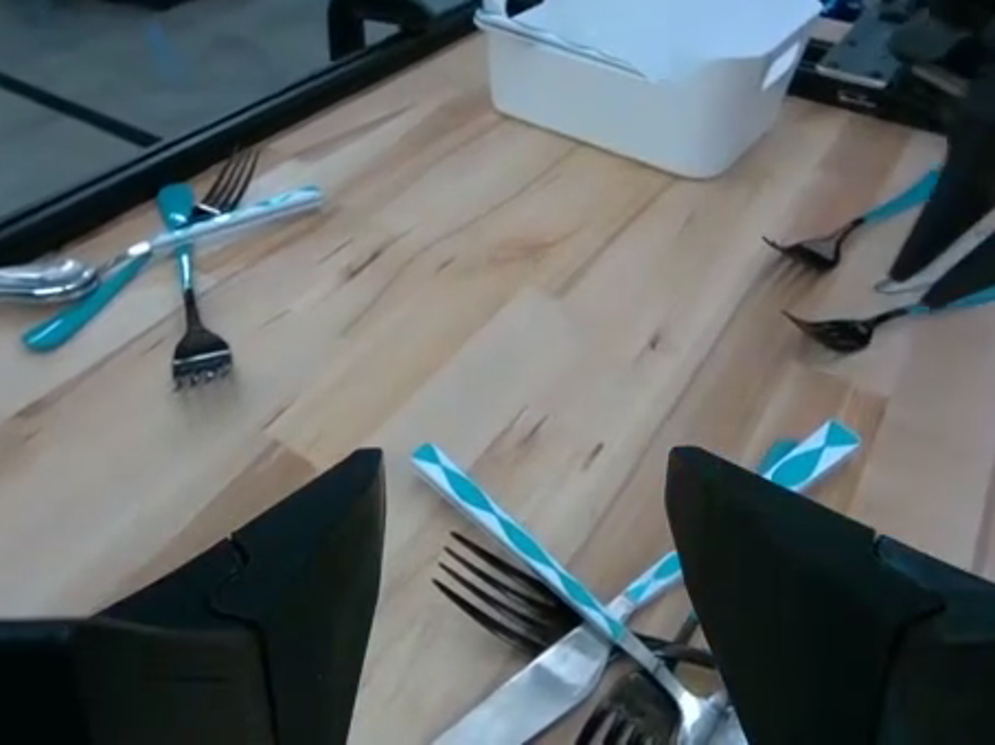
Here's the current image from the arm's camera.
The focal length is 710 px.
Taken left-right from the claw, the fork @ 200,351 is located 5.2 inches left.
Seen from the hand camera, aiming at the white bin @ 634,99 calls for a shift up.
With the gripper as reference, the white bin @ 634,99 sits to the right.
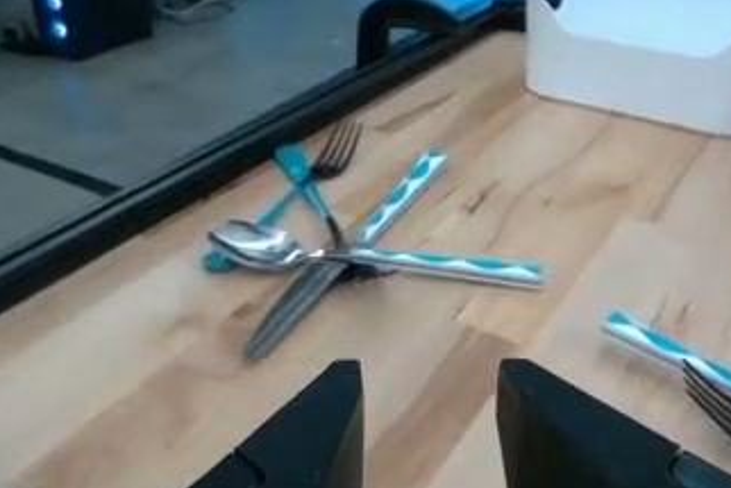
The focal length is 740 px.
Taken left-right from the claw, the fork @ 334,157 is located 1.2 inches left.
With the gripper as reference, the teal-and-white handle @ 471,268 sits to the right.
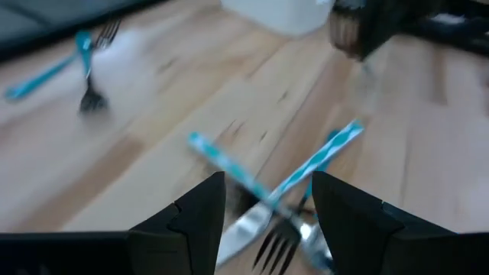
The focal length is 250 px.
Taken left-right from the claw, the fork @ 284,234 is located 0.7 inches right.
